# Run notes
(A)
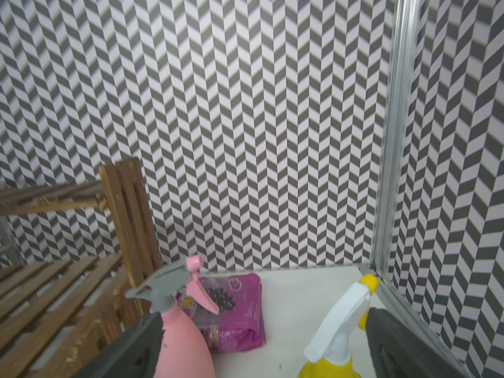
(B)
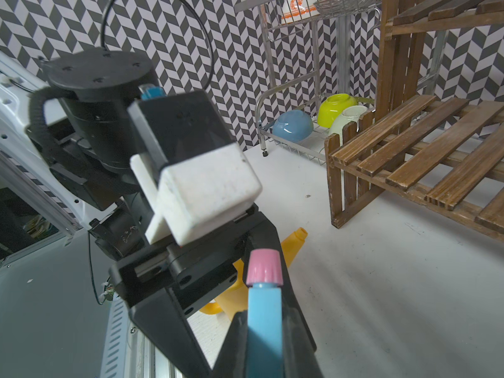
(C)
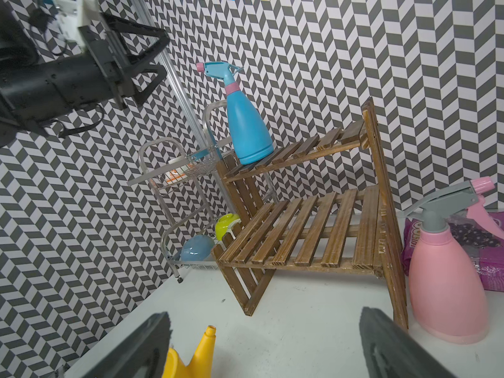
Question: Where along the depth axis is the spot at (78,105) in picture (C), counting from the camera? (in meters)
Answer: 0.285

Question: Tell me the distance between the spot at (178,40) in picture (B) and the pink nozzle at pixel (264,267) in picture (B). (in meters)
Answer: 0.617

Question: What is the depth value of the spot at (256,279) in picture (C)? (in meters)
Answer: 0.516

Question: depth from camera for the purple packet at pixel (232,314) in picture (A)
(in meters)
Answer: 0.342

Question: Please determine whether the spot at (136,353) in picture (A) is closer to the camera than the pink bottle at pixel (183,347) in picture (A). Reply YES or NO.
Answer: YES.

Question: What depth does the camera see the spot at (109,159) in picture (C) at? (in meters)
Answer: 0.675

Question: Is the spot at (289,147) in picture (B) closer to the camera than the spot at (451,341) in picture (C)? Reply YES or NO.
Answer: NO.

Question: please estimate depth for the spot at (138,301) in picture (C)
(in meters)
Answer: 0.692

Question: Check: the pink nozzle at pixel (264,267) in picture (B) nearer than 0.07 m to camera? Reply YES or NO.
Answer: NO.

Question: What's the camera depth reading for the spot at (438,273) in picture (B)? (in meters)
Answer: 0.290

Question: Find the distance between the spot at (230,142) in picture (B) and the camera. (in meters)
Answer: 0.079

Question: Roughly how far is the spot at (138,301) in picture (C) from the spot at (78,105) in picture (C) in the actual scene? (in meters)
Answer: 0.633

